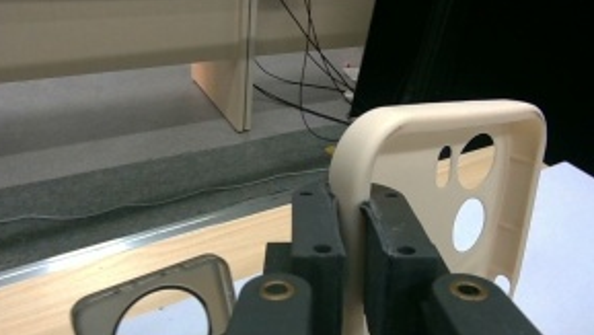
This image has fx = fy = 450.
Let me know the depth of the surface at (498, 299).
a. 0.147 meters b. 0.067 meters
b
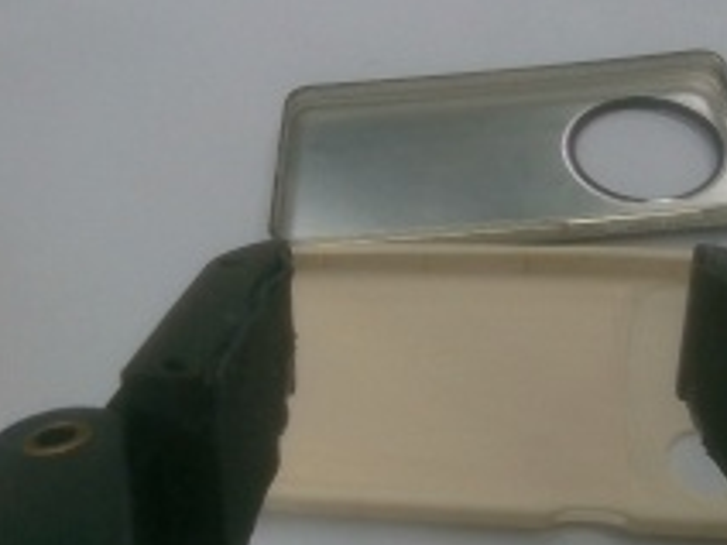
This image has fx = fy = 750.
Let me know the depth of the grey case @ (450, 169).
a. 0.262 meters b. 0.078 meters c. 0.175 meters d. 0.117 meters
a
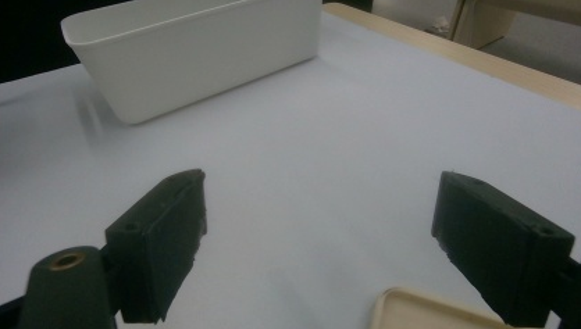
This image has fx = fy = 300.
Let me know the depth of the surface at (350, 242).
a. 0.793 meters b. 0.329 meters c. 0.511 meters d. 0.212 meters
d
